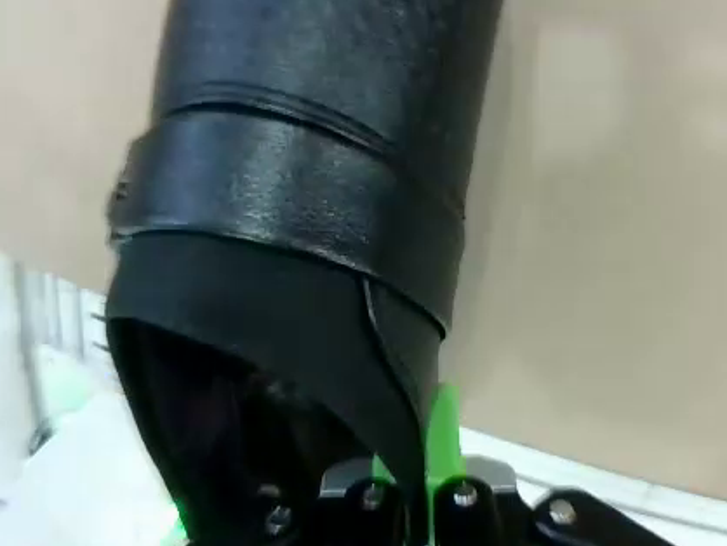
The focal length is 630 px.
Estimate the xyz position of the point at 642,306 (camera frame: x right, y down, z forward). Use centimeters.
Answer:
(10.1, 1.3, 21.4)

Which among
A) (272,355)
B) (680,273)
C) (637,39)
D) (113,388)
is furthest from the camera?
(113,388)

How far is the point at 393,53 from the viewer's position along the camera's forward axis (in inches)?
4.16

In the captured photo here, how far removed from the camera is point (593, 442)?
0.240 metres

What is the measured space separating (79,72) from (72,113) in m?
0.021

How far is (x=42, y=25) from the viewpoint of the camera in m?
0.267

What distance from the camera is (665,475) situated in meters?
0.234

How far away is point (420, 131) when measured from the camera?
11.0cm

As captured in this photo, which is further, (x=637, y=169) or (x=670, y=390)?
(x=670, y=390)

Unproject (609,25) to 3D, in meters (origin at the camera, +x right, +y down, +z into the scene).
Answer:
(0.080, -0.081, 0.186)

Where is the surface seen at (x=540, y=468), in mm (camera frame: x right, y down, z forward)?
(123, 140, 421)

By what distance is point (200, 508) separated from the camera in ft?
0.431

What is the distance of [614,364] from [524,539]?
0.144 metres

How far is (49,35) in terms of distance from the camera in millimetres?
267

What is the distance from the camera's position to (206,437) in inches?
5.18

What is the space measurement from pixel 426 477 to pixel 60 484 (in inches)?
17.03

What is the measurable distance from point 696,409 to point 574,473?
0.700 feet

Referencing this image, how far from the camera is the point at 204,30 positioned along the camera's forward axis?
0.351 ft

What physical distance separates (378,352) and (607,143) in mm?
137

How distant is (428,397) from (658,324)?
0.445 feet

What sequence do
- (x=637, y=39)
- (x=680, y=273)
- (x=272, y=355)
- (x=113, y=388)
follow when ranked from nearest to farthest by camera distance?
(x=272, y=355) < (x=637, y=39) < (x=680, y=273) < (x=113, y=388)

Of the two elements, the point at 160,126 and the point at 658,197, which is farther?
the point at 658,197

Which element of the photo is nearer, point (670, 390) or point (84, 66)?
point (670, 390)
